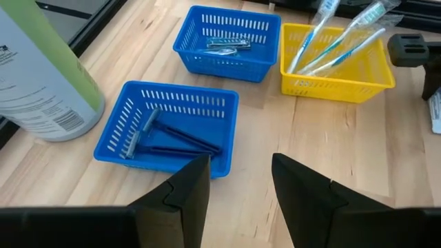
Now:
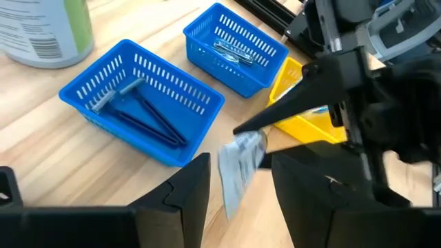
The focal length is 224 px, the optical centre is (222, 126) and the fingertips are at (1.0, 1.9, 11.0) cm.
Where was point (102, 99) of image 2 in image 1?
[131, 143]
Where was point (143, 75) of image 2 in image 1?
[156, 105]
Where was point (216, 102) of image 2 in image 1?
[232, 100]
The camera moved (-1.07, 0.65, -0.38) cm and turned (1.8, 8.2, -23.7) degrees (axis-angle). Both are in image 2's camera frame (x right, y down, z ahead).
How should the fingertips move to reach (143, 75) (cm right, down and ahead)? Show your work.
Match in image 1: (156, 105)
Lens distortion: small
With the camera's turn undone = (156, 105) rotated by (-1.8, -8.2, 23.7) degrees = (134, 78)
Disparity in x = 134 - 143 = -9 px, too small to triangulate
Estimated depth ≈ 31.4 cm
Right of the camera = (x - centre x) · depth / focal length = (143 - 222) · 31.4 / 224 = -11.1 cm
Down from the camera = (y - centre y) · depth / focal length = (75 - 126) · 31.4 / 224 = -7.1 cm
Offset = (right, down, depth) - fingertips = (-11.1, -7.1, 31.4) - (1.0, 1.9, 11.0) = (-12.1, -9.0, 20.4) cm
Between the fingers? no
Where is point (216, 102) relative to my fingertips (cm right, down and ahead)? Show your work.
Match in image 1: (232, 100)
Lens distortion: small
With the camera's turn undone = (232, 100) rotated by (-1.8, -8.2, 23.7) degrees = (209, 107)
Disparity in x = 209 - 216 = -7 px, too small to triangulate
Estimated depth ≈ 29.7 cm
Right of the camera = (x - centre x) · depth / focal length = (216 - 222) · 29.7 / 224 = -0.8 cm
Down from the camera = (y - centre y) · depth / focal length = (102 - 126) · 29.7 / 224 = -3.2 cm
Offset = (right, down, depth) - fingertips = (-0.8, -3.2, 29.7) - (1.0, 1.9, 11.0) = (-1.8, -5.1, 18.7) cm
Between the fingers? no
